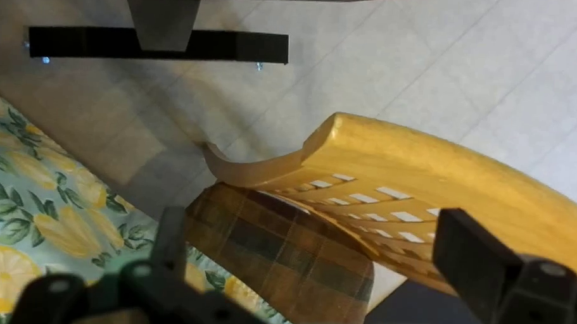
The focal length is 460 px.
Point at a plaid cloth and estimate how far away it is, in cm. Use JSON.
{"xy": [282, 249], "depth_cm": 87.5}
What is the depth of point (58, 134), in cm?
123.1
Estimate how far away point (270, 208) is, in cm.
85.1
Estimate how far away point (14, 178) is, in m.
0.600
